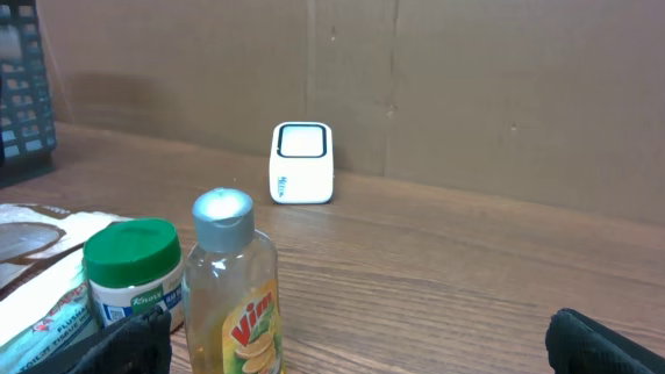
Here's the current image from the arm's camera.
Would you need to slide right to line up with the bottle located at column 230, row 295?
Answer: no
